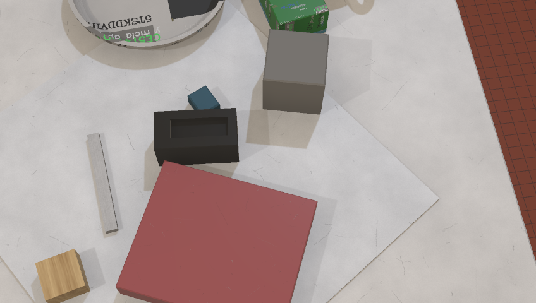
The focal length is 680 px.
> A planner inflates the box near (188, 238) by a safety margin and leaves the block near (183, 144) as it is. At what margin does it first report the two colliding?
About 0.5 centimeters
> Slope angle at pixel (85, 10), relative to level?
About 33°
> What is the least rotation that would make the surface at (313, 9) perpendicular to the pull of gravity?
About 0°
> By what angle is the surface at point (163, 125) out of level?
About 0°
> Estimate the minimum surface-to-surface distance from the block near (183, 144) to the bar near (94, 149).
About 4.4 centimeters
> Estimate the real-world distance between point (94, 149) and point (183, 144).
About 8.5 centimeters
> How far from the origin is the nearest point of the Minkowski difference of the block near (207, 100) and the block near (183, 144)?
About 0.6 centimeters
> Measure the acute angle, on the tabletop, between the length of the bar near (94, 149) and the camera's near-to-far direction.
About 17°
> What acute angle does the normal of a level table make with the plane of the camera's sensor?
About 65°
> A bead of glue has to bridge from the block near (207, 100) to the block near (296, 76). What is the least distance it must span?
About 3.7 centimeters
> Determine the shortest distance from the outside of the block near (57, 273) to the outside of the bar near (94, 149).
About 2.7 centimeters
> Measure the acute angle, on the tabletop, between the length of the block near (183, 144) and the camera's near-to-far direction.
About 85°
